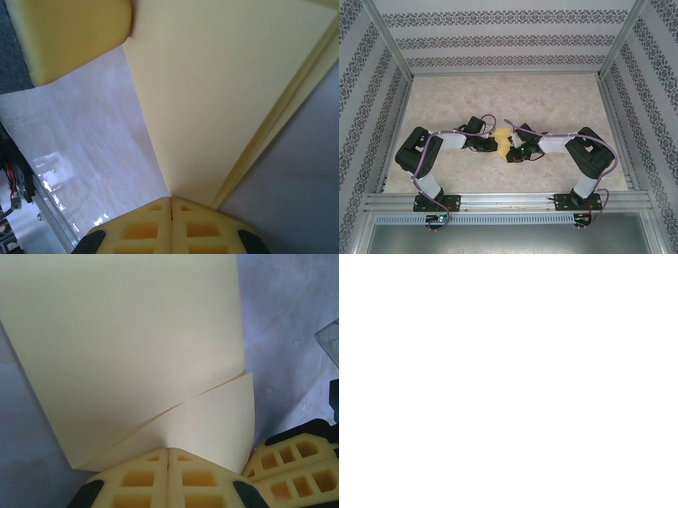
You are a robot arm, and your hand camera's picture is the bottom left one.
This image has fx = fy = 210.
Q1. fingertips to the paper @ x=132, y=350 under 2 cm? Write 1 for yes and 0 for no.
A1. 0

